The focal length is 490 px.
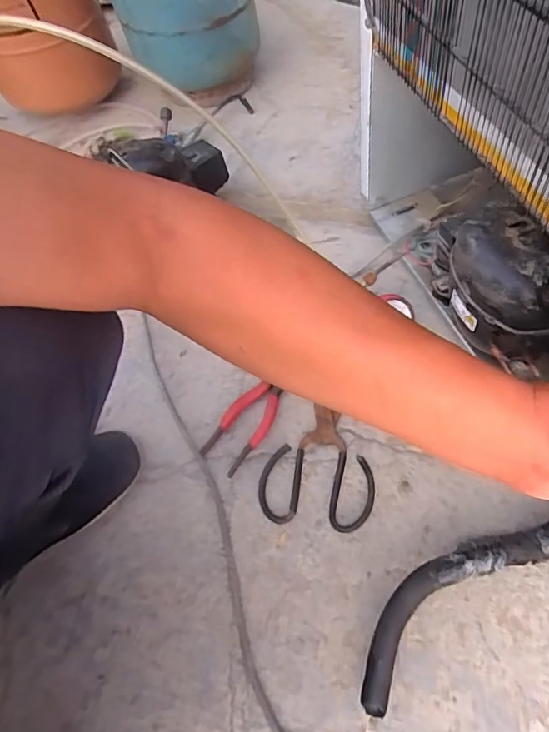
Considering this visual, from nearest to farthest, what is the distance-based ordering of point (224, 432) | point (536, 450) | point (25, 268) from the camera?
1. point (25, 268)
2. point (536, 450)
3. point (224, 432)

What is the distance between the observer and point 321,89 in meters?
0.94

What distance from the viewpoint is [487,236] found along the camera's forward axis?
493 mm

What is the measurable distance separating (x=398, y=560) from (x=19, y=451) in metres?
0.42

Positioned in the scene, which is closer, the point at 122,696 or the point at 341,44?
the point at 122,696

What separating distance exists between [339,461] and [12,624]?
0.40 meters

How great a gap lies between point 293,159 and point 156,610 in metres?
0.71

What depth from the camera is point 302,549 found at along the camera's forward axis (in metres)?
0.58

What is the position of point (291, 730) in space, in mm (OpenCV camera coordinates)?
(21, 341, 514)

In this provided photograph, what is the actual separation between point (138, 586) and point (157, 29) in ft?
2.80

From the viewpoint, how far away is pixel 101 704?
55.6 centimetres

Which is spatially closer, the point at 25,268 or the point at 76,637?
the point at 25,268

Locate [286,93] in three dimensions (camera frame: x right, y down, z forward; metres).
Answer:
(0.028, -0.568, 0.964)

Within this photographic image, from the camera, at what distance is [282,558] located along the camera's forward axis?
1.910ft

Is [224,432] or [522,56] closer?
[522,56]

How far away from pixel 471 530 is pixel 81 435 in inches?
17.06

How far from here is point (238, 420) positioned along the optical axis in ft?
2.16

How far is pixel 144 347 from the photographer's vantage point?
2.407ft

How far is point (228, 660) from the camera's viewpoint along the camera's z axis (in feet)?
1.80

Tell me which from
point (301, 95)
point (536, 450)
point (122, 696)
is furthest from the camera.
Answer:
point (301, 95)

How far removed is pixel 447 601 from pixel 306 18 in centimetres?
122.9

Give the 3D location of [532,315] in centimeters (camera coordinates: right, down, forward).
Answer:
(26.8, -5.4, 48.2)

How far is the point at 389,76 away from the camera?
0.56 m
